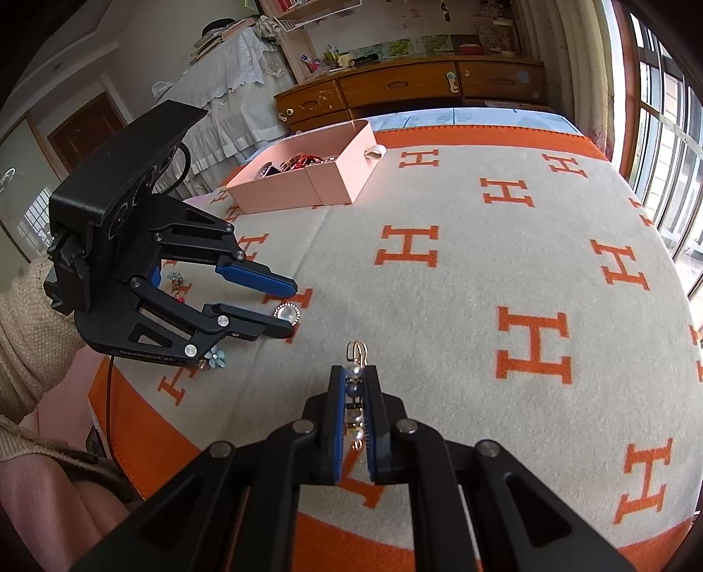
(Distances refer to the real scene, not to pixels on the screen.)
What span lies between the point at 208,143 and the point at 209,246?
1.53 metres

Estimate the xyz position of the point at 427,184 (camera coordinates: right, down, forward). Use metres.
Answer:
(0.073, -0.115, 0.236)

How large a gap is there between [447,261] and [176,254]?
188 mm

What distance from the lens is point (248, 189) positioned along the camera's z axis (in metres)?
0.28

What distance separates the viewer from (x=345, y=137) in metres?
0.31

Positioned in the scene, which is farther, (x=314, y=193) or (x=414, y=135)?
(x=414, y=135)

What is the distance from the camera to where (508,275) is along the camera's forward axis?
6.03 inches

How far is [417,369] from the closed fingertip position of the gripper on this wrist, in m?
0.04

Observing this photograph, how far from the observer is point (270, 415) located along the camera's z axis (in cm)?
15.0

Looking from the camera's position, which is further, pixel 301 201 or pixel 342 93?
pixel 342 93

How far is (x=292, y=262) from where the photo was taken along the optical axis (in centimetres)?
22.7

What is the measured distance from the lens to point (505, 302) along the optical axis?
143 millimetres

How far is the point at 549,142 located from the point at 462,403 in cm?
34.3

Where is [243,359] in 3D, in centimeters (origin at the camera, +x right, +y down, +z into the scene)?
(-8.0, 4.1, 18.3)

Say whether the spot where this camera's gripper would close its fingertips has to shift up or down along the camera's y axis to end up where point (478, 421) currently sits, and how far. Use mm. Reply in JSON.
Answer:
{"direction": "down", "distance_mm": 21}

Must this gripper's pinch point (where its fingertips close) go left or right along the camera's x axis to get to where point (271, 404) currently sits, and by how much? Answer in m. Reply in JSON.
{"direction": "left", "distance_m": 0.051}

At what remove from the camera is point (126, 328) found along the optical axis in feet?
0.35

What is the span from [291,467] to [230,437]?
0.12 meters

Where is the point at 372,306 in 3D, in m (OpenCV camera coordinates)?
(0.013, 0.002, 0.173)

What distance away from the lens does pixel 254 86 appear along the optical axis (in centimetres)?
97.0

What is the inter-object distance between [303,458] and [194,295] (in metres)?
0.25

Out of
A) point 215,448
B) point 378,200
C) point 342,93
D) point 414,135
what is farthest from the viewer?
point 342,93

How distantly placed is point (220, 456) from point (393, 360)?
106mm

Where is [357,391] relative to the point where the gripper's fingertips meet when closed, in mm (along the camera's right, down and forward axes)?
(1, 2, -14)

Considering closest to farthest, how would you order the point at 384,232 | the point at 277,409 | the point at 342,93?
the point at 277,409 → the point at 384,232 → the point at 342,93

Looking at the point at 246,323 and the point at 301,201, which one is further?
the point at 301,201

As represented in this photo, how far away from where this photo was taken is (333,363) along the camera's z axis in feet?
0.52
